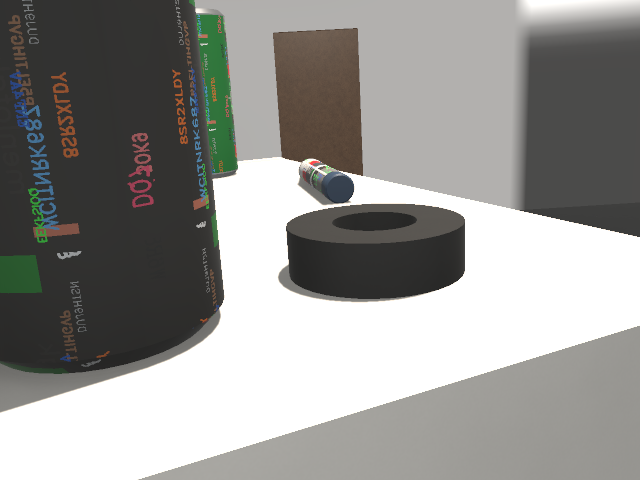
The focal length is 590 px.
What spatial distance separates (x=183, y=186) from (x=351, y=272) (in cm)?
6.5

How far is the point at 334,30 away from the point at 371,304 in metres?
2.934

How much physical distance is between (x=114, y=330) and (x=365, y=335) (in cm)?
6.8

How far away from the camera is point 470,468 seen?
146 mm

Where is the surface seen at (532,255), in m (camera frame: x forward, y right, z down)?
(0.233, 0.084, 0.006)

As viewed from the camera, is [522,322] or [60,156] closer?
[60,156]

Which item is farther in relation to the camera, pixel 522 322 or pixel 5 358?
pixel 522 322

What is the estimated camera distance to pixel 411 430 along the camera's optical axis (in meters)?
0.135

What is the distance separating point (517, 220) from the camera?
0.957 feet

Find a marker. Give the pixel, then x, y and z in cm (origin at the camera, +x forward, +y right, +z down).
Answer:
(327, 180), at (35.3, 0.4, -3.6)

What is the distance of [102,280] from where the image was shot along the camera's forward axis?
145 mm

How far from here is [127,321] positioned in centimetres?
15.0

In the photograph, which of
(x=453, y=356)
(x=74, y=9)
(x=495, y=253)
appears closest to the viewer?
(x=74, y=9)

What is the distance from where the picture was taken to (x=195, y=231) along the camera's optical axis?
162mm

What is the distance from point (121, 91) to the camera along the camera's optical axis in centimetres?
13.9

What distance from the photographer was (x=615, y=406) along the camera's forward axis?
6.52 inches

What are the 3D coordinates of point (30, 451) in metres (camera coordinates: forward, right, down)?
(0.121, -0.059, 0.043)
